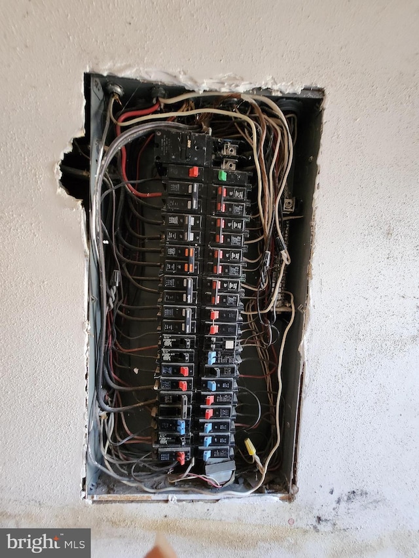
### How far is it from the open electrical panel box located at (194, 287) over to the point at (52, 456)?
35.0 cm

### For this image, determine the depth of the open electrical panel box located at (194, 287).
56.9 cm

### How far is the point at (116, 462) from me, looking through this camera?
57.4 cm

### how far is it the point at (116, 462) to the point at (342, 335)
44.0 cm

### distance camera the point at (414, 155)
53.7 cm

### So how far away from us is the point at (342, 335) in this picture?
55.0 cm

